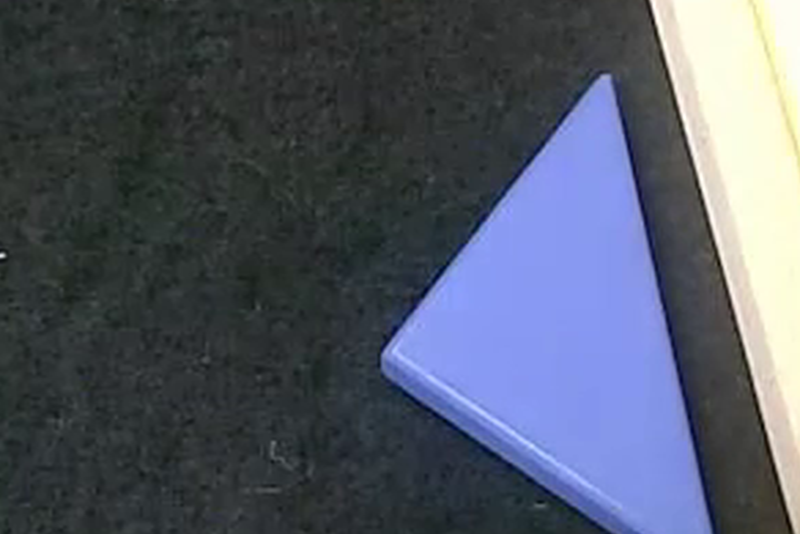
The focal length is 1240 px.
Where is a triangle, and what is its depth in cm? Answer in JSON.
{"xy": [538, 338], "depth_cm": 15.1}
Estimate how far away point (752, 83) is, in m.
0.155
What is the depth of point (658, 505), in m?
0.144
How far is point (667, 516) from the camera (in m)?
0.143
